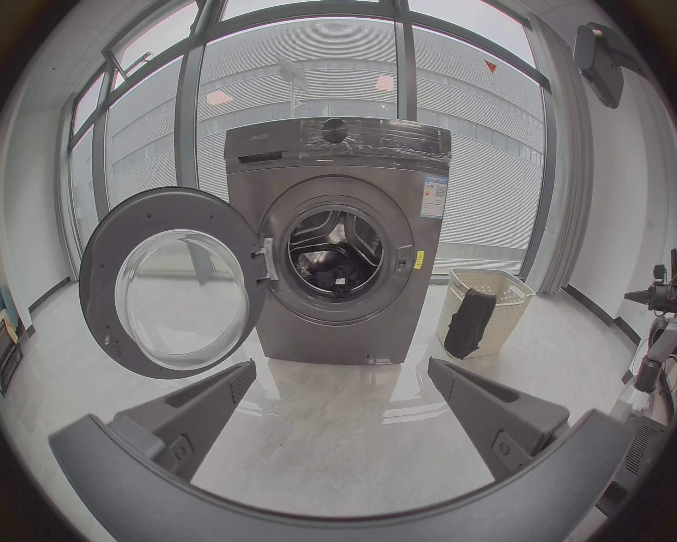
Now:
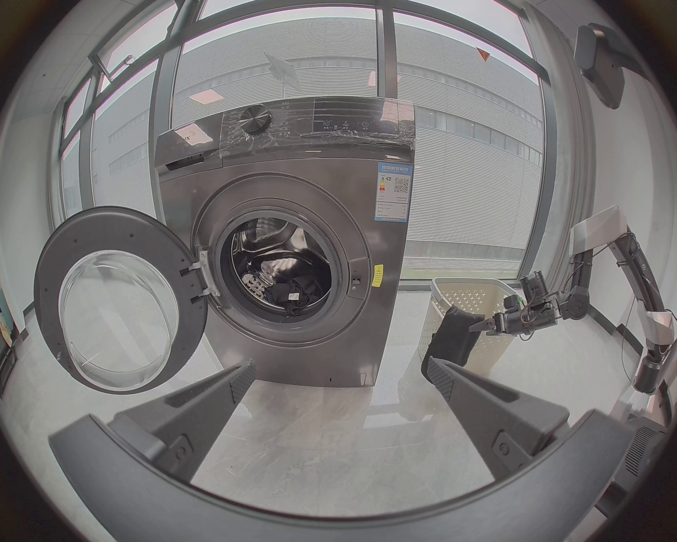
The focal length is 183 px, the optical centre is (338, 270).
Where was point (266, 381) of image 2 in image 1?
[305, 363]
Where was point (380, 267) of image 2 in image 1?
[421, 253]
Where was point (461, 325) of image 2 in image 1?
[478, 305]
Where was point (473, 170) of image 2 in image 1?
[480, 175]
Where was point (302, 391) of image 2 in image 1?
[340, 370]
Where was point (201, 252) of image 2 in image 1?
[266, 239]
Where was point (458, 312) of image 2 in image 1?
[475, 293]
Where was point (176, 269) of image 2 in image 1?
[248, 252]
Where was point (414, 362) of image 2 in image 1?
[434, 344]
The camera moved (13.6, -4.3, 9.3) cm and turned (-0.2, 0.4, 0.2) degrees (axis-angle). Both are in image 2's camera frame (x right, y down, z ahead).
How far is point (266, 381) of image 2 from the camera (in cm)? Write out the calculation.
Match in image 1: (305, 363)
Lens distortion: too large to triangulate
Depth by eye: about 60.8 cm
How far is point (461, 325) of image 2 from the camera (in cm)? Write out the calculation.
Match in image 1: (478, 305)
Lens distortion: too large to triangulate
Depth by eye: about 45.2 cm
